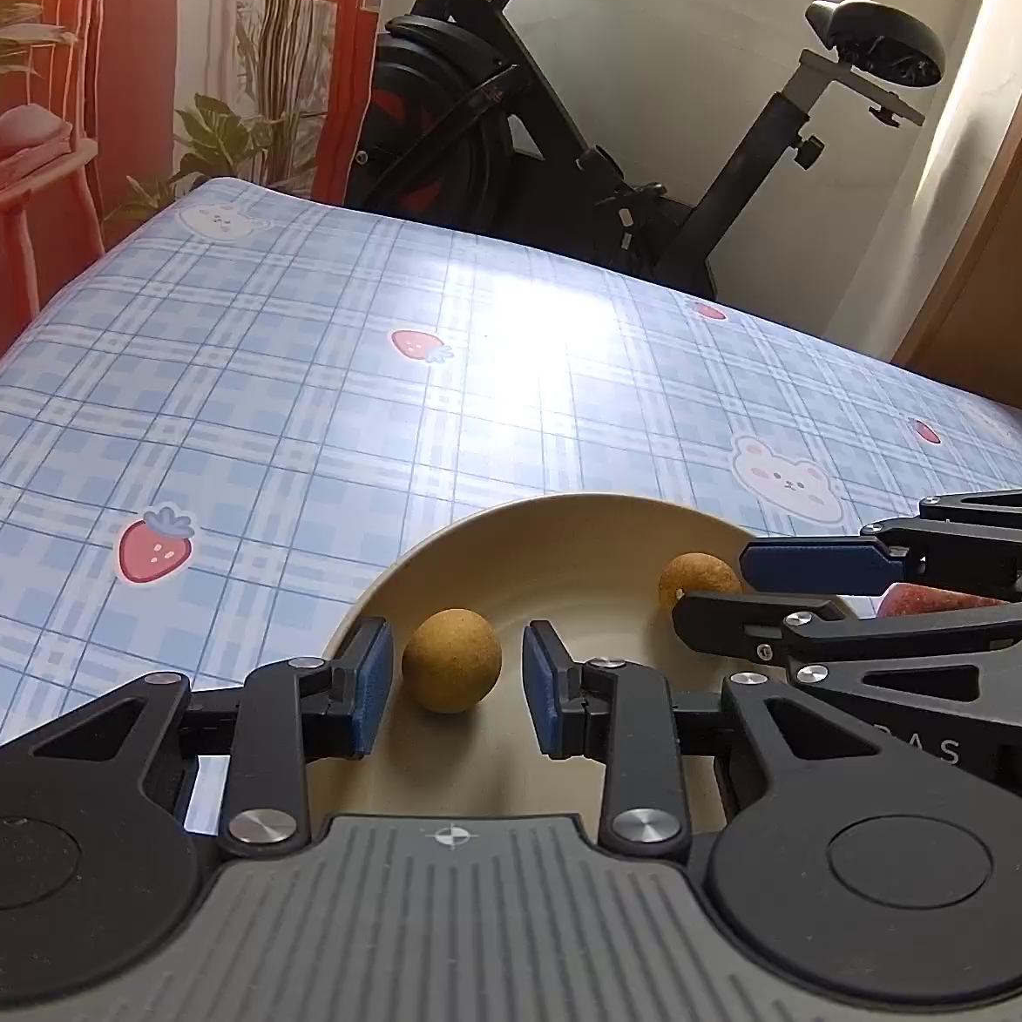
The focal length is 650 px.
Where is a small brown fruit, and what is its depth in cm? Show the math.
Position in the image: (450, 666)
Edges: (414, 698), (489, 623)
Apparent span = √((489 - 414)² + (698 - 623)²) = 106 px
Physical span ≈ 2.8 cm
Distance = focal length · physical span / apparent span = 650 · 2.8 / 106 = 17.2 cm
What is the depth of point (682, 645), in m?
0.197
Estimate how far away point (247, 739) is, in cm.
7.7
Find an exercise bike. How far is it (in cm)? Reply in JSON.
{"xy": [440, 159], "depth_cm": 103.2}
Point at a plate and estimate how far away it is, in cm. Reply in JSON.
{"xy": [580, 564], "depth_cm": 20.4}
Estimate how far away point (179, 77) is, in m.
0.618
